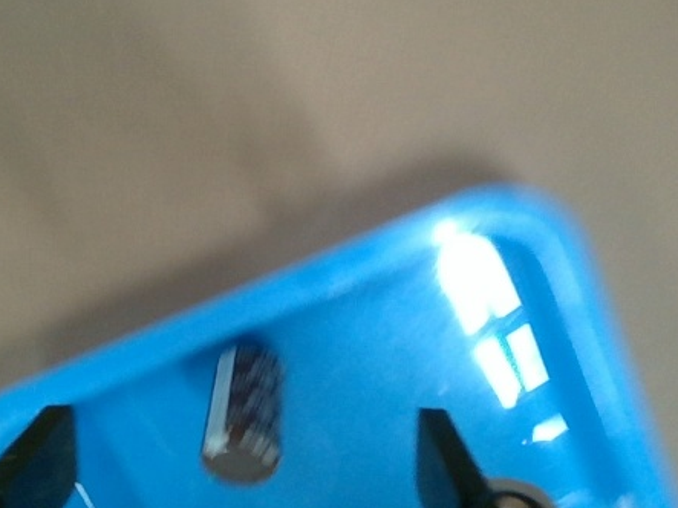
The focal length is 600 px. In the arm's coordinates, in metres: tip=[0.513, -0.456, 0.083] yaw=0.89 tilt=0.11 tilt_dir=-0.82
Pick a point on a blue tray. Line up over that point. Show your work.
Blue tray: pixel (556, 303)
Spot straight below the gripper: (262, 324)
Gap right in the picture ≈ 0.109 m
Gap up in the picture ≈ 0.018 m
Picture right, in the arm's axes = (cos(yaw), sin(yaw)) = (cos(0.89), sin(0.89)) = (0.629, 0.777)
Picture up, in the arm's axes = (-sin(yaw), cos(yaw)) = (-0.777, 0.629)
Move = gap right * picture right + gap up * picture up = 0.109 * (0.629, 0.777) + 0.018 * (-0.777, 0.629) = (0.055, 0.096) m
New position = tip + move = (0.513, -0.456) + (0.055, 0.096) = (0.568, -0.360) m
Distance to move = sqrt(0.055^2 + 0.096^2) = 0.111 m
Lined up already (within 0.02 m)? 0.111 >= 0.02, so no
